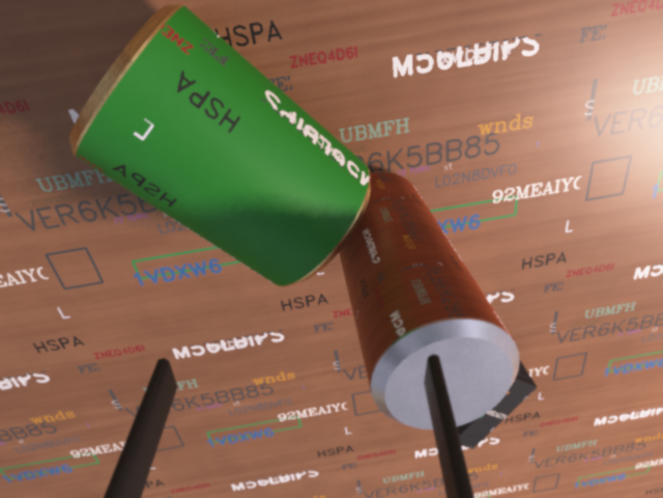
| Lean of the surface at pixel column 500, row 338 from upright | 45° |
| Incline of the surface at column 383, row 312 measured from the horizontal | 90° |
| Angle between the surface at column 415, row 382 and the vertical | 90° |
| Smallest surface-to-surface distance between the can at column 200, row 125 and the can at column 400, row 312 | 0.007 meters |
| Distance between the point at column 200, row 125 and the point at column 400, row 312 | 0.097 meters |
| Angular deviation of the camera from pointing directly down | 32° |
